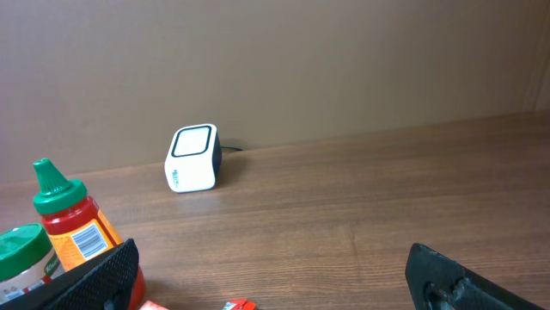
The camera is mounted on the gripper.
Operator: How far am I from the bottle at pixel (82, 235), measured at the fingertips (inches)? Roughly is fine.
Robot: 9 in
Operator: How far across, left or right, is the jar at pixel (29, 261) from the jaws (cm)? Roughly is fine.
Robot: Left: 26 cm
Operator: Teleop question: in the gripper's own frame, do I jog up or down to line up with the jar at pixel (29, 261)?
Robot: Down
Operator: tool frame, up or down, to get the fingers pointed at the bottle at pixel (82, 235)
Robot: Down
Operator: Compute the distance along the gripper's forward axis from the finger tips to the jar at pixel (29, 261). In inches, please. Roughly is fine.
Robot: 6 in
